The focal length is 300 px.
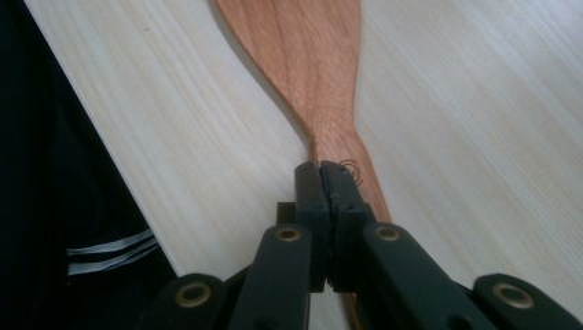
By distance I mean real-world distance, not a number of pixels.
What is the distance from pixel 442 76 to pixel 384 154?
5.5cm

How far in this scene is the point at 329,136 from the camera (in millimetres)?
110

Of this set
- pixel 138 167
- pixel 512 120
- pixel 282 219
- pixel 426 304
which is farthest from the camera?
pixel 512 120

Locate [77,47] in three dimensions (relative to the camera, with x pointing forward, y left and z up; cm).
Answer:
(12.9, 9.3, 5.2)

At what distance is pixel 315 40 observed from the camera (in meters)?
0.14

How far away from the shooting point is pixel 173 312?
52 millimetres

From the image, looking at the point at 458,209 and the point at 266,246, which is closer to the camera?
the point at 266,246

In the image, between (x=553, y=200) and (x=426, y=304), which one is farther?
(x=553, y=200)

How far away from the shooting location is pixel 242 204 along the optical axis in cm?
11.7

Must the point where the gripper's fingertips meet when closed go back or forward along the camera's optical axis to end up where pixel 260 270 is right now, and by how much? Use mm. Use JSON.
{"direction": "back", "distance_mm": 53}

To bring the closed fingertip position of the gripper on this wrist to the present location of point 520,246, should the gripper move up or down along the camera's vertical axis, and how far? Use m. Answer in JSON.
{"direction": "down", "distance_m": 0.026}

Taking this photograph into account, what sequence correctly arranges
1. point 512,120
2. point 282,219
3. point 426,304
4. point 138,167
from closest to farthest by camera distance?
point 426,304
point 282,219
point 138,167
point 512,120

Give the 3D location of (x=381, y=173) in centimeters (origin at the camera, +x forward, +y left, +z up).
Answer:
(12.6, -3.9, -0.3)

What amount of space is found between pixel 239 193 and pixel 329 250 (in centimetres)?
5.1

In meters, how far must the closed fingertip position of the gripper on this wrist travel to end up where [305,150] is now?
0.02

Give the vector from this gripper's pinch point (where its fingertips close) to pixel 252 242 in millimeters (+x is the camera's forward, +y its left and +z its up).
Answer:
(2, 24, -21)

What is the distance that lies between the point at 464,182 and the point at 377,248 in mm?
87

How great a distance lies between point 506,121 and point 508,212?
0.04 metres

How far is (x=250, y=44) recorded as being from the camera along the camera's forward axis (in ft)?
0.44

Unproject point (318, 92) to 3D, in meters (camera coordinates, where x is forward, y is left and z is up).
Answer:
(0.130, -0.012, 0.032)

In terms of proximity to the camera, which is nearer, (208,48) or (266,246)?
(266,246)

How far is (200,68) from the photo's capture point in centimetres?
13.2

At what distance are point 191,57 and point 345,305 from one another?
118 mm

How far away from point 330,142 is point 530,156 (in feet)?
0.34

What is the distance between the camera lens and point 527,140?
0.14 m

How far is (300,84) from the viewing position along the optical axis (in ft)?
0.43

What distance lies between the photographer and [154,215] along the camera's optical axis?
113mm
